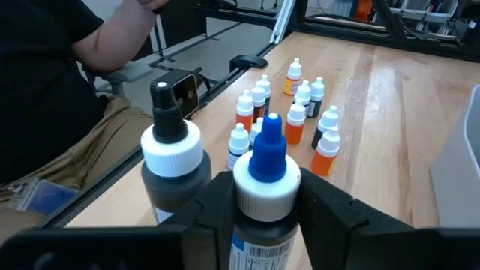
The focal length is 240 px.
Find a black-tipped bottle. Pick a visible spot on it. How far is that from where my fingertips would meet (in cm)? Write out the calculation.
Where the fingertips would meet: pixel (264, 177), depth ~ 10.9 cm
Black-tipped bottle: pixel (171, 151), depth ~ 10.4 cm
Ahead = object depth - fingertip depth = 10.4 - 10.9 = -0.5 cm
Right of the fingertips ~ -4.0 cm
Down from the fingertips ~ -1.2 cm
Straight-line distance = sqrt(ahead**2 + right**2 + down**2) = sqrt((-0.5)**2 + (-4.0)**2 + (-1.2)**2) = 4.2 cm
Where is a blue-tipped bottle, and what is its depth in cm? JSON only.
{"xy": [268, 169], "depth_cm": 8.7}
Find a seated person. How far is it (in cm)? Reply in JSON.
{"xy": [52, 90], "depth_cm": 45.5}
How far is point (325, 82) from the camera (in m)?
0.372
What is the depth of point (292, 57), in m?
0.447
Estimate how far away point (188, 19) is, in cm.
264.1
